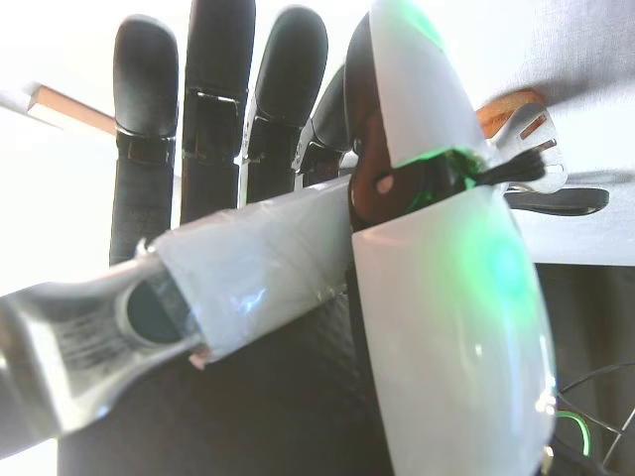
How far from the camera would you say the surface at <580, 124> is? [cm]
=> ~18.8 centimetres
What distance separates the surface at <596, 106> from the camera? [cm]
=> ~17.1 centimetres
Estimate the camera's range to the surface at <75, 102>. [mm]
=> ~219 millimetres
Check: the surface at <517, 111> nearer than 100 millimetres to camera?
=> No
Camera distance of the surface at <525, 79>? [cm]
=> ~16.2 centimetres
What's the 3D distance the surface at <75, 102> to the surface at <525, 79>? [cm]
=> ~29.3 centimetres
